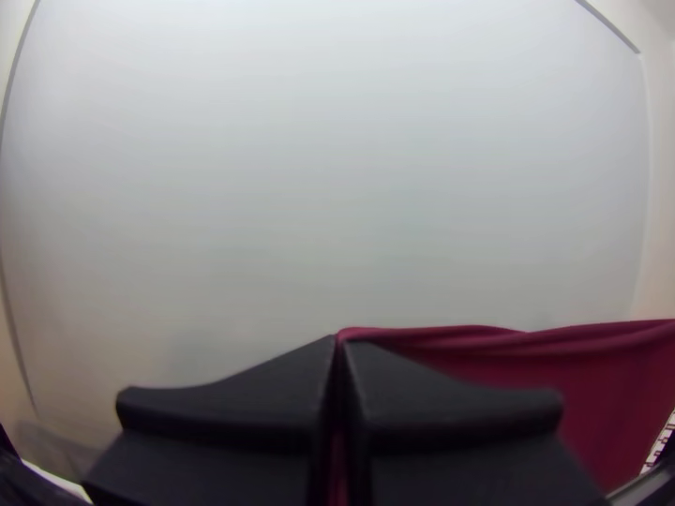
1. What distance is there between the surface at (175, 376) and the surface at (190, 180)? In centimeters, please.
The distance is about 38.2 centimeters.
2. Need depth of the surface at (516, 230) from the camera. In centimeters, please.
Roughly 62.5 centimeters from the viewpoint.
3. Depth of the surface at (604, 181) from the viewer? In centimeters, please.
Depth: 66.1 centimeters.
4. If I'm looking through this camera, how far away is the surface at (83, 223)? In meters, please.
Roughly 0.472 meters from the viewpoint.
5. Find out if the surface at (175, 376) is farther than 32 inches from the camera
No.
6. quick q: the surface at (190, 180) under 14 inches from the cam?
No.
